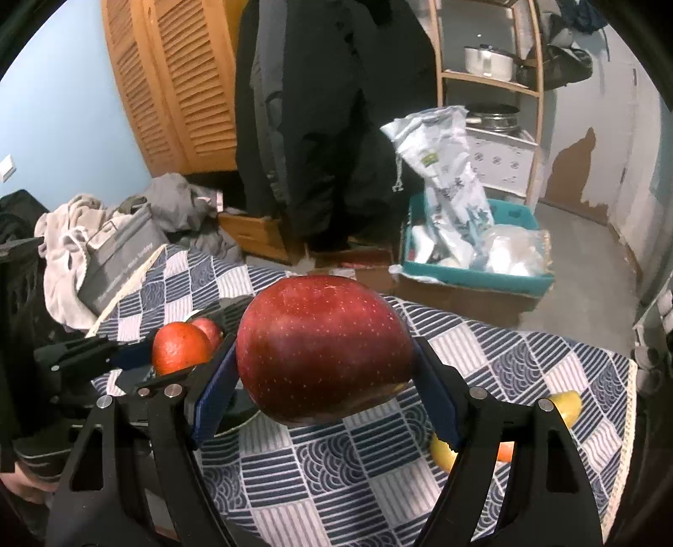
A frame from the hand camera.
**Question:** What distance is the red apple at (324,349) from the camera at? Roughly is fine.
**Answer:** It's about 8 centimeters away.

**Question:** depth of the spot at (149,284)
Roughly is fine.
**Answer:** That's 53 centimeters.

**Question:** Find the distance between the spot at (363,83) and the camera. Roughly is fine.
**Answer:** 44 centimeters, roughly.

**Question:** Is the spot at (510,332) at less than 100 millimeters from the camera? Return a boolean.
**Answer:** false

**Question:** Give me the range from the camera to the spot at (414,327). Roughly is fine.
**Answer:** Roughly 36 centimeters.

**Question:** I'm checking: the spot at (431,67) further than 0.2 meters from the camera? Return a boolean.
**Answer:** true

